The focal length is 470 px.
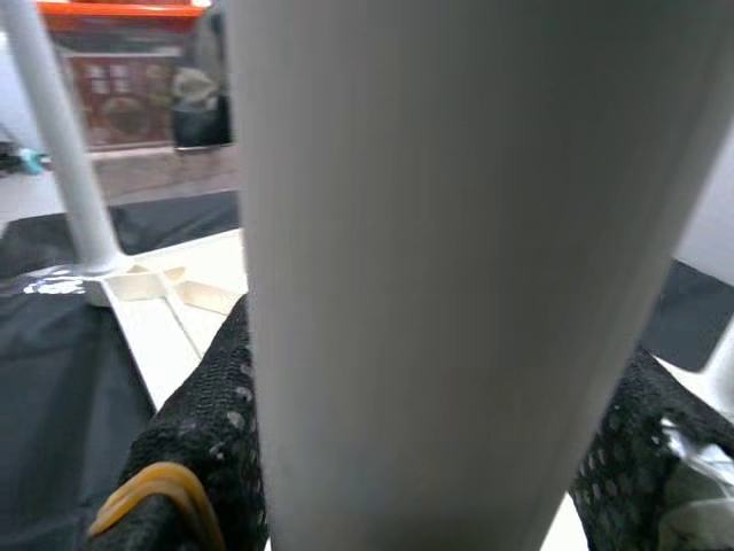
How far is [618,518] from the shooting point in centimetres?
6.3

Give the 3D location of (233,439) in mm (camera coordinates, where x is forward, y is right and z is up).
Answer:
(61, -18, -22)

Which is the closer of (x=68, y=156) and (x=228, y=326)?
(x=228, y=326)

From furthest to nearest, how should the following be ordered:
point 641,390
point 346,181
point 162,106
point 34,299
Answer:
point 162,106, point 34,299, point 641,390, point 346,181

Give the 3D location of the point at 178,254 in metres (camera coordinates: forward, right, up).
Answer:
(0.549, -0.225, 0.020)

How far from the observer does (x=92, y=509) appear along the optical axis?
315 mm

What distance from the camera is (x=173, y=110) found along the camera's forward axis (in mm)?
1057

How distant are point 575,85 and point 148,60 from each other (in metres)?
1.181

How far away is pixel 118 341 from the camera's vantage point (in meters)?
0.469

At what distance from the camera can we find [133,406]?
1.293 feet

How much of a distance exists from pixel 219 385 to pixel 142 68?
3.792ft

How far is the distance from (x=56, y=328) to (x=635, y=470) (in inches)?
21.91

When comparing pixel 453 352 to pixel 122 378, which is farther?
pixel 122 378

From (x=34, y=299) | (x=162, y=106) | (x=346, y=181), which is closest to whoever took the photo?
(x=346, y=181)

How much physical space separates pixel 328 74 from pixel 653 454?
0.199ft

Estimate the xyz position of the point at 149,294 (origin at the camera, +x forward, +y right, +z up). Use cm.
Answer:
(47.9, -22.6, -2.4)

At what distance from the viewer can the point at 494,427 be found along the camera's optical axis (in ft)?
0.183

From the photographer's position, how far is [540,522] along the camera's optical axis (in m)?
0.063

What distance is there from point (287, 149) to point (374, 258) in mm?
14

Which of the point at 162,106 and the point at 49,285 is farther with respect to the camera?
the point at 162,106

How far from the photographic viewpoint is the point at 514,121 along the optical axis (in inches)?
1.56

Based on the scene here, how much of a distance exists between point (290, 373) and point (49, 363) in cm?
48.6

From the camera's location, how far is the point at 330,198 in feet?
0.152
